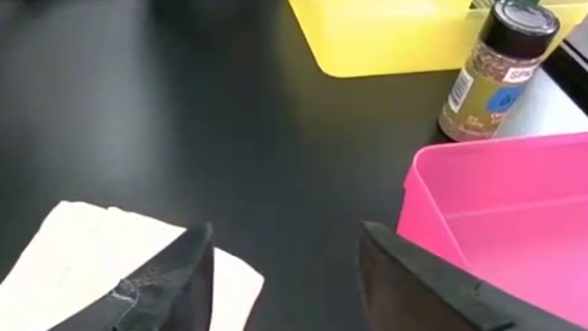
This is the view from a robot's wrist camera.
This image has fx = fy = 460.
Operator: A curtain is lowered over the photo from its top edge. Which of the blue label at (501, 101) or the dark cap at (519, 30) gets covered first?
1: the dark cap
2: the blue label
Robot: 1
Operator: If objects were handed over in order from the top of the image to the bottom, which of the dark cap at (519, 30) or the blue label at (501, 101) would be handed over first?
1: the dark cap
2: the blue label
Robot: 1
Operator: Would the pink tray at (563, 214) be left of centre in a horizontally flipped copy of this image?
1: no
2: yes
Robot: 2
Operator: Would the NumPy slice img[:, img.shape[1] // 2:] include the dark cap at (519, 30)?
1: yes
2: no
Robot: 1
